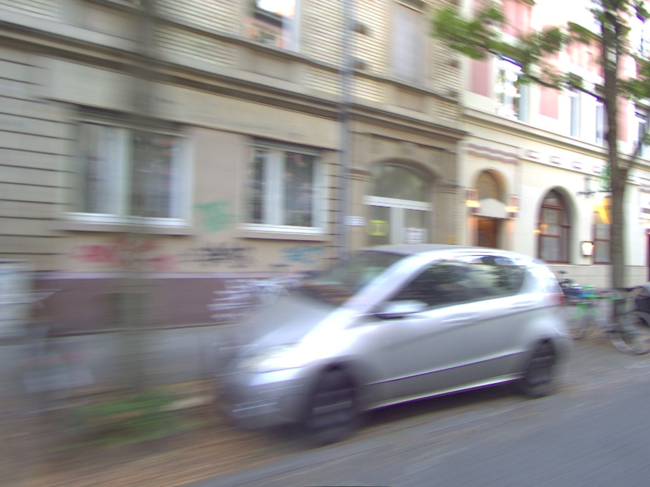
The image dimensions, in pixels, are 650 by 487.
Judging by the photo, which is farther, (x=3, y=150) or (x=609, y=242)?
(x=609, y=242)

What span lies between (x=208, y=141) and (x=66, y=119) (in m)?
2.10

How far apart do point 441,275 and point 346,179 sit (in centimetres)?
453

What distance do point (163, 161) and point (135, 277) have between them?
4652 mm

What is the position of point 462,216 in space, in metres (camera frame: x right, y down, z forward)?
(3.58, -0.69, 10.21)

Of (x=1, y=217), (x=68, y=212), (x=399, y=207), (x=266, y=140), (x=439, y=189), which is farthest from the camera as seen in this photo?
(x=399, y=207)

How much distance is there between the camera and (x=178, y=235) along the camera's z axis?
23.3 feet

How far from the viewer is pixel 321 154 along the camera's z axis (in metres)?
8.53

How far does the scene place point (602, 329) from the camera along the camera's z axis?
682 cm

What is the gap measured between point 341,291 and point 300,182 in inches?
217

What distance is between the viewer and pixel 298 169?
8.76m

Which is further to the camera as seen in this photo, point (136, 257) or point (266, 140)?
point (266, 140)

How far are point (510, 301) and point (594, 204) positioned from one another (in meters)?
10.9

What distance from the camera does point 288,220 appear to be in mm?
8230

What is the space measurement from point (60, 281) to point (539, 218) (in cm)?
1236

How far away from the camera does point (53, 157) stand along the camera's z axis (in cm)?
630

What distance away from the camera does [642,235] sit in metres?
15.4

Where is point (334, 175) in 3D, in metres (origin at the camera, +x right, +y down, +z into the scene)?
(0.21, -1.36, 8.43)

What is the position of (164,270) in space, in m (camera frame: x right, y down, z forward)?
(-2.69, 0.43, 6.92)

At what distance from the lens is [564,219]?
12723 mm

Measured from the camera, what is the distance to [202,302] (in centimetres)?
718

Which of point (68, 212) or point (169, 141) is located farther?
point (169, 141)

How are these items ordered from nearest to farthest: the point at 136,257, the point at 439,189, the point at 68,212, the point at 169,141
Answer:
the point at 136,257, the point at 68,212, the point at 169,141, the point at 439,189
